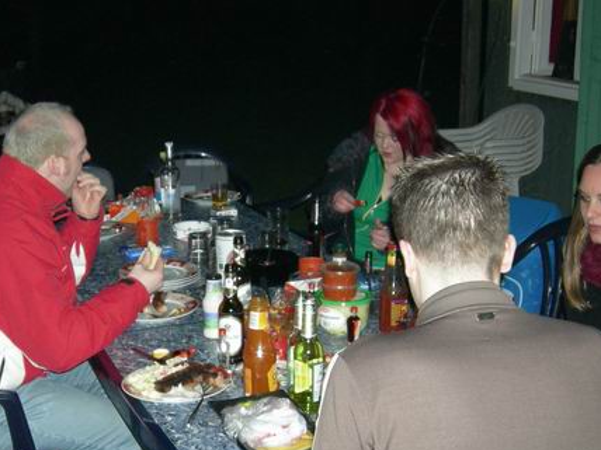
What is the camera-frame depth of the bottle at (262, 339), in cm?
210.5
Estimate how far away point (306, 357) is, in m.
1.873
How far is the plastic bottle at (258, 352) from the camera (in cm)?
210.5
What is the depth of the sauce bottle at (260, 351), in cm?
210.5
